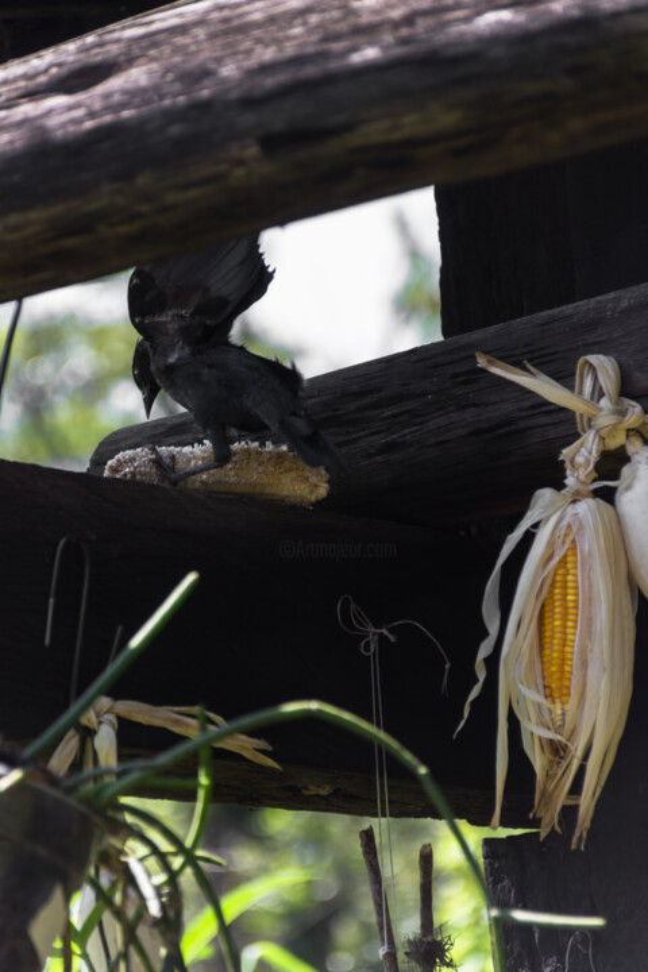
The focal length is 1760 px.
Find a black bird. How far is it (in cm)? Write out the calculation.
Location: (209, 358)
Edges: (158, 261), (328, 469)
Size in the image = √((328 - 158)² + (469 - 261)²) = 269 px
Real size ≈ 24.2 cm
Distance = focal length · real size / size in the image = 1760 · 24.2 / 269 = 158.3 cm
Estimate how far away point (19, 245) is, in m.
1.08
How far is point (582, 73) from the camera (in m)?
1.02
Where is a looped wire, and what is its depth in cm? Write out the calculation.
Location: (81, 608)
Edges: (69, 533), (70, 704)
Size in the image = √((70 - 69)² + (704 - 533)²) = 171 px
Real size ≈ 13.3 cm
Distance = focal length · real size / size in the image = 1760 · 13.3 / 171 = 136.9 cm
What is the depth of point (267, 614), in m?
1.51
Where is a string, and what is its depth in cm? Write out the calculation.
Location: (378, 721)
Edges: (348, 594), (384, 951)
Size in the image = √((384 - 348)² + (951 - 594)²) = 359 px
Real size ≈ 32.1 cm
Distance = focal length · real size / size in the image = 1760 · 32.1 / 359 = 157.4 cm
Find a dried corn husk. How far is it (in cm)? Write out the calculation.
Location: (597, 610)
Edges: (573, 845), (585, 359)
Size in the image = √((585 - 573)² + (845 - 359)²) = 486 px
Real size ≈ 40.2 cm
Distance = focal length · real size / size in the image = 1760 · 40.2 / 486 = 145.6 cm
